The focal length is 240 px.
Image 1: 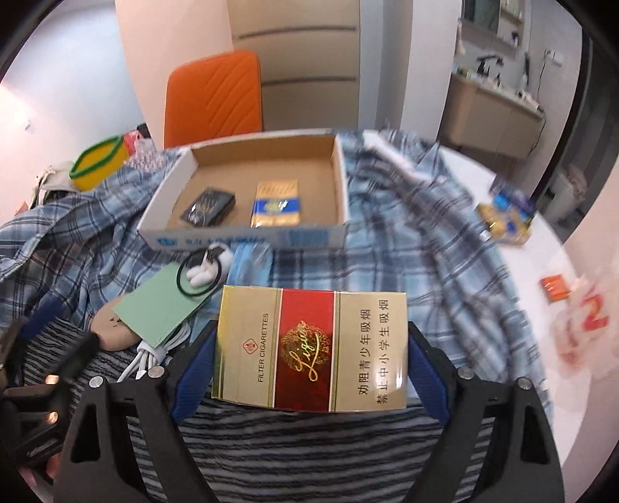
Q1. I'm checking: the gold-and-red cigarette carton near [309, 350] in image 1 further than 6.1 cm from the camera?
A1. Yes

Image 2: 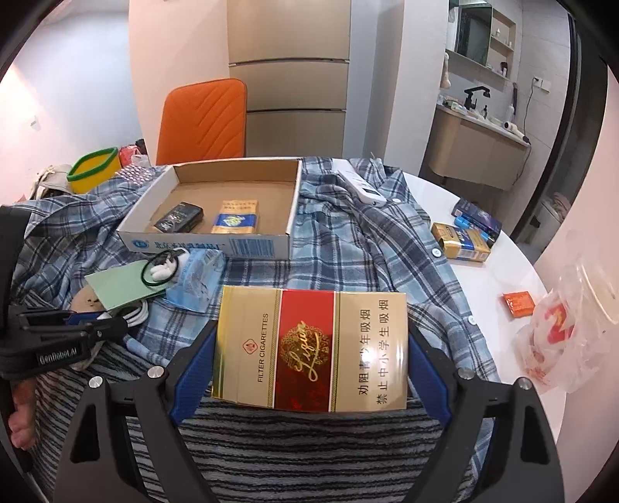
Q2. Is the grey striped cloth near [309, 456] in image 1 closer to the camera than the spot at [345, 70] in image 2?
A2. Yes

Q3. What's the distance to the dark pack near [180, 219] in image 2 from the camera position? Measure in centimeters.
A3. ~28.4 cm

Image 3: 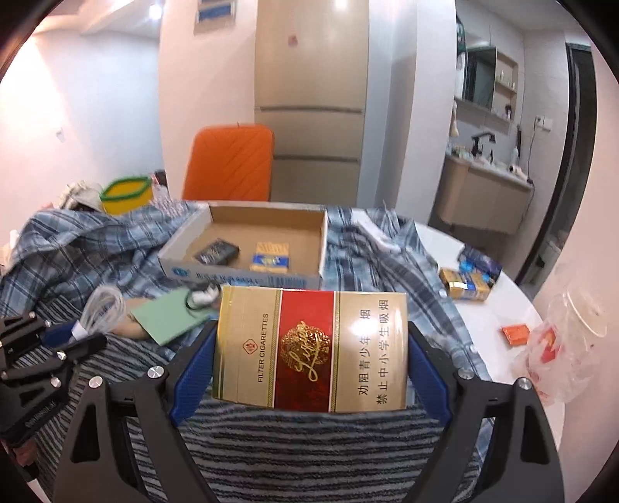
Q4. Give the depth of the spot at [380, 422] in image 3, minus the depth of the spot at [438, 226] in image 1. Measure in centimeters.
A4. -10.1 cm

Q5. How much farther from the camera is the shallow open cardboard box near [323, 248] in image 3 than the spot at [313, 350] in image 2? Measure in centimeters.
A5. 23.8 cm

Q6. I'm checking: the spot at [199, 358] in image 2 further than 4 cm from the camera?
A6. Yes

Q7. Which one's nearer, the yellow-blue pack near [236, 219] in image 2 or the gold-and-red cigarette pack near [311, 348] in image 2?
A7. The gold-and-red cigarette pack

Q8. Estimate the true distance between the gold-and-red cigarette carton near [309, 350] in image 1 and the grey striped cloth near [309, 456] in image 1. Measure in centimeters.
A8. ~7.7 cm

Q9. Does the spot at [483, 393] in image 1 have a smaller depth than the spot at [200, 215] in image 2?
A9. Yes

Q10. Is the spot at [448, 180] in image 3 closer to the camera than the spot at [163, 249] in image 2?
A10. No

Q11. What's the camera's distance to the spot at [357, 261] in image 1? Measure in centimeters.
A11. ~23.2 cm

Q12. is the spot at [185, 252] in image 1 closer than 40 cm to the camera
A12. Yes

